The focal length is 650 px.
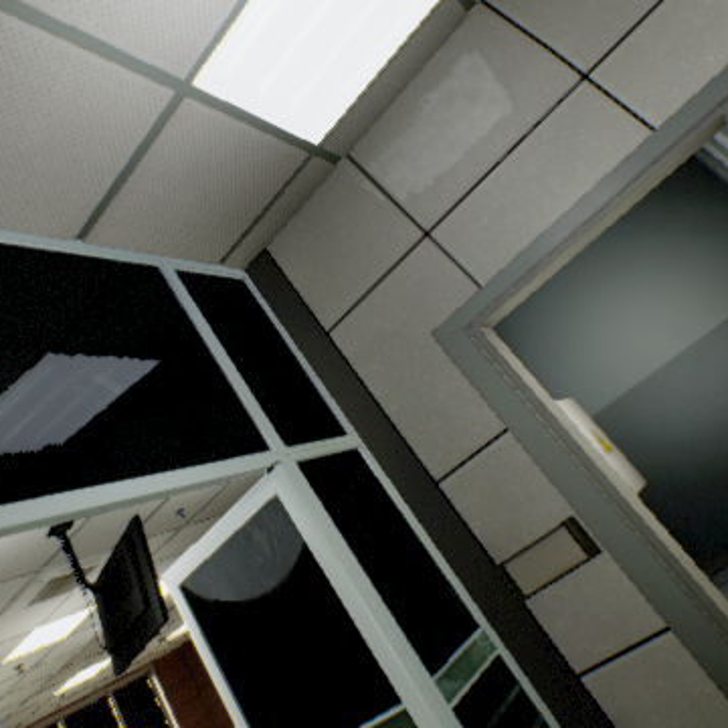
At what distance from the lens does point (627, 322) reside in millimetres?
6503

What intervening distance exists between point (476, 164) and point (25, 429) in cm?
241

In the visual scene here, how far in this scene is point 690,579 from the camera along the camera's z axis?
289 cm

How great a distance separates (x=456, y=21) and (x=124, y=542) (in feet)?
14.6

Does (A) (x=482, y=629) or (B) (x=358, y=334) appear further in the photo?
(B) (x=358, y=334)

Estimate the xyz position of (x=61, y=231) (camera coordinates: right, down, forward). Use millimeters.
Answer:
(-1359, -596, 2716)

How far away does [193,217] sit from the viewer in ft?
10.5

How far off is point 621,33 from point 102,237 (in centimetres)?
252

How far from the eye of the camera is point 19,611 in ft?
21.7

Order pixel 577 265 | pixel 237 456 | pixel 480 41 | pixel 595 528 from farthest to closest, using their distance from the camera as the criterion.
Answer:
pixel 577 265, pixel 480 41, pixel 595 528, pixel 237 456

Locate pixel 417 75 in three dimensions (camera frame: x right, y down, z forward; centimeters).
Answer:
(27, -153, 340)

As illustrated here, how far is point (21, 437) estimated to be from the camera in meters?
1.97

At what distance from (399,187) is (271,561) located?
78.5 inches

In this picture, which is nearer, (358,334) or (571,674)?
(571,674)

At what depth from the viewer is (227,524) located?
299 centimetres

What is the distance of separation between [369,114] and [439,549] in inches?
89.6

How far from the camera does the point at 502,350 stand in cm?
329

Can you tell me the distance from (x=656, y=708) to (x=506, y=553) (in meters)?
0.80

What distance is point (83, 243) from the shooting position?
2.86 m

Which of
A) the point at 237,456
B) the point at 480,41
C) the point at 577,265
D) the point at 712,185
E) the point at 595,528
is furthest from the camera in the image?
the point at 577,265

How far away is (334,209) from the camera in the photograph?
3648mm

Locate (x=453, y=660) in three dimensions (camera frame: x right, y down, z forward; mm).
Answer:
(356, 1238, 2891)
